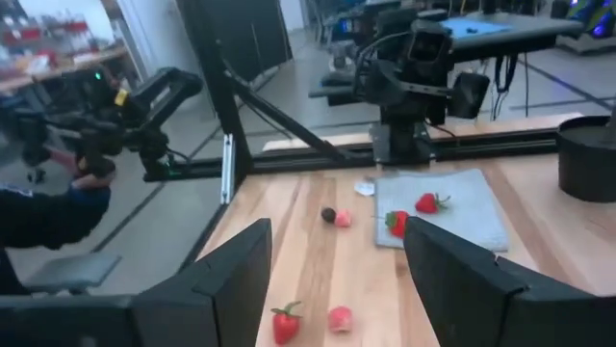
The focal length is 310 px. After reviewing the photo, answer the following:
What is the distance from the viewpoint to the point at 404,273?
16.60 inches

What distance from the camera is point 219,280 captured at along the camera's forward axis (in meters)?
0.06

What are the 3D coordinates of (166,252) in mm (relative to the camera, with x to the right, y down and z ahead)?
(-261, 143, 577)

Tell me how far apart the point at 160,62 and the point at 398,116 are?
12.534 feet

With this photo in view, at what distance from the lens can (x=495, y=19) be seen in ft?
3.54

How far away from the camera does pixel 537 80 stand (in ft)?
9.99

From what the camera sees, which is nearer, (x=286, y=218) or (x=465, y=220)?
(x=465, y=220)

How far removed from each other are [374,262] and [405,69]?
0.28m

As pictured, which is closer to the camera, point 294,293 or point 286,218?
point 294,293

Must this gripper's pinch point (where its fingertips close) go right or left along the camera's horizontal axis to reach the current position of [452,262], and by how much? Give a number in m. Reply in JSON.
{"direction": "right", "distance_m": 0.024}

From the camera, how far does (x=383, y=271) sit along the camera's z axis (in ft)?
1.41

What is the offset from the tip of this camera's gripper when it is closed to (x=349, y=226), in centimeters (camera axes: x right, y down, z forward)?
(5.8, 6.8, 41.2)

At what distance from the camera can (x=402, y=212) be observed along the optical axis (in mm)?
469

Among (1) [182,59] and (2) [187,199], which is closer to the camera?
(2) [187,199]

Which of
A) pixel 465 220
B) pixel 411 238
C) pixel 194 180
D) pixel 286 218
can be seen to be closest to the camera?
pixel 411 238

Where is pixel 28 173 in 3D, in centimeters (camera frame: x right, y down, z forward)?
(-260.2, -1.6, 288.6)

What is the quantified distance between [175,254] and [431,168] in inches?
20.00

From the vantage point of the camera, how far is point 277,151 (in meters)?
0.78

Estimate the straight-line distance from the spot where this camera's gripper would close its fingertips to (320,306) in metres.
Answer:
0.33

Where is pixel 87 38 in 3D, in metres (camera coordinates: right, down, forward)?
(-2.396, -1.477, 3.361)

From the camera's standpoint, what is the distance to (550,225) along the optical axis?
44.9 centimetres

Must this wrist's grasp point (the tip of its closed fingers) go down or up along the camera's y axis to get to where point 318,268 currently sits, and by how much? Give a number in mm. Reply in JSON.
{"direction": "down", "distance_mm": 118}

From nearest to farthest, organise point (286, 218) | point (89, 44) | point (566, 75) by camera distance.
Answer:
point (286, 218)
point (566, 75)
point (89, 44)

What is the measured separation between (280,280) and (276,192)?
23.7 centimetres

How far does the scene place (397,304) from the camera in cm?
38.5

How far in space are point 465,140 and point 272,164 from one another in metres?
0.43

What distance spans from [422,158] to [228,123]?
41.1cm
